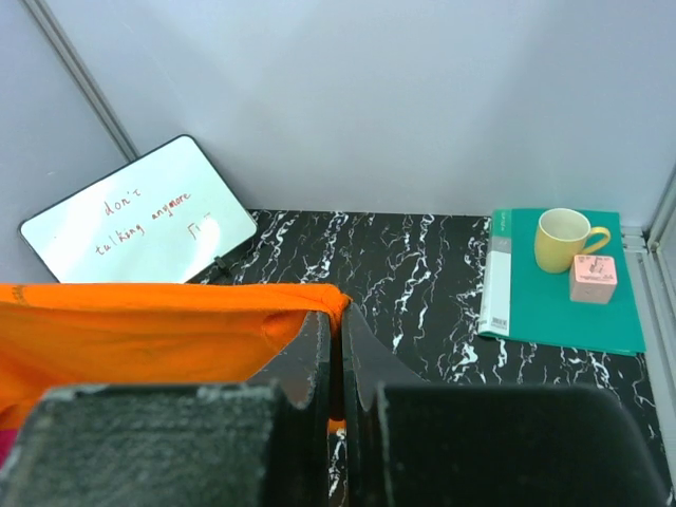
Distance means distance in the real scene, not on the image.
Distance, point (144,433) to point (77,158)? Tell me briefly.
About 111.8 cm.

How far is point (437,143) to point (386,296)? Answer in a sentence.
That's roughly 32.1 cm.

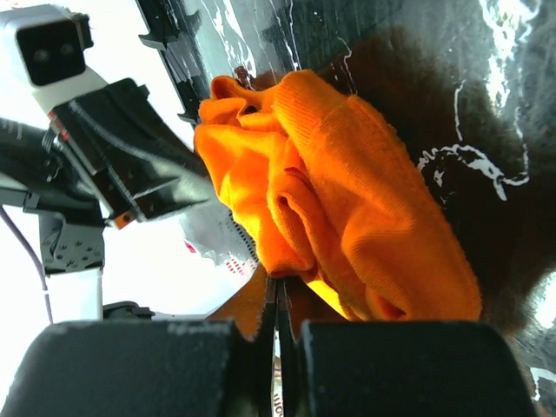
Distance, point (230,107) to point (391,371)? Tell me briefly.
About 18.1 cm.

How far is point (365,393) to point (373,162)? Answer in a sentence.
That's roughly 5.9 cm.

